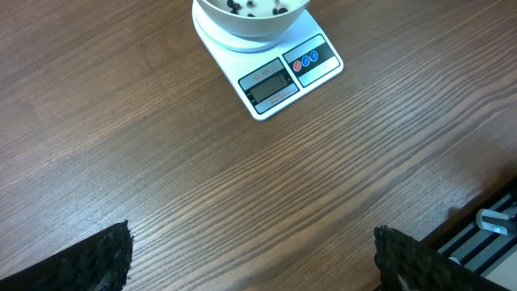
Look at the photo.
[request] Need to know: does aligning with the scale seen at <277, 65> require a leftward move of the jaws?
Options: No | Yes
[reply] No
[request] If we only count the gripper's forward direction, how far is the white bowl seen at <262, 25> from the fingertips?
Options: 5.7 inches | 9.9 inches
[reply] 9.9 inches
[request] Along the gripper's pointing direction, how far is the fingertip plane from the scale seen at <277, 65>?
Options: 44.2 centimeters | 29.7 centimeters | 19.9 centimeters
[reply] 29.7 centimeters
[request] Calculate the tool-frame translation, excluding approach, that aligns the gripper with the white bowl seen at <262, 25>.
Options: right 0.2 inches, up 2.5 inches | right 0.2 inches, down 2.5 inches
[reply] right 0.2 inches, up 2.5 inches
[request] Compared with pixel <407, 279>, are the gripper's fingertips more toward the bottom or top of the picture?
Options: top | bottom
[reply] top
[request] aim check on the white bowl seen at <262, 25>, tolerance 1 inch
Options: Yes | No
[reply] No
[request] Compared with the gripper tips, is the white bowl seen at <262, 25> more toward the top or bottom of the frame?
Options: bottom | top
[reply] top
